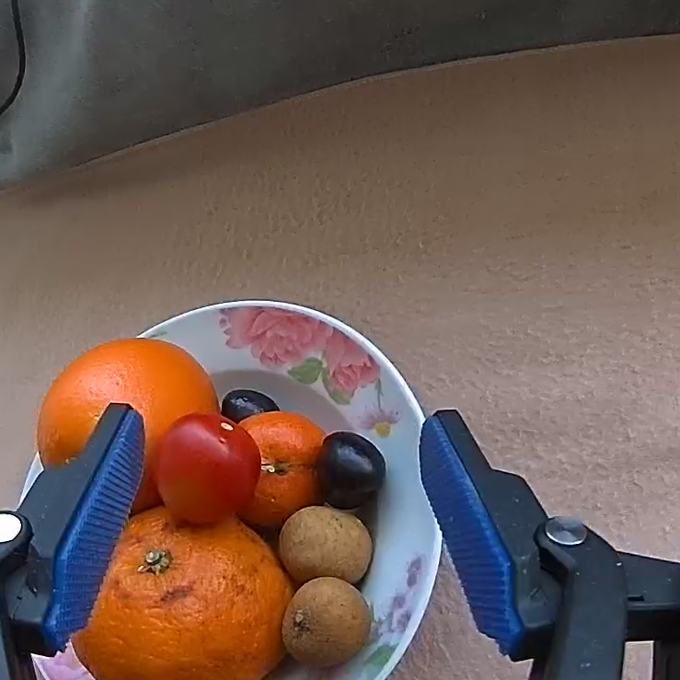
Q: Of the left or right border of the picture, which does the tomato at pixel (209, 466) sit away from?
A: right
Q: A caption banner slides in from one edge of the photo. From which edge, bottom or top, must it come to cover the small brown fruit at pixel (327, 620) before the tomato at pixel (209, 466)?
A: bottom
Q: To make the tomato at pixel (209, 466) bump the small brown fruit at pixel (327, 620) by a sideways shove, should the shove go leftward or rightward, as the camera sees it?
A: rightward
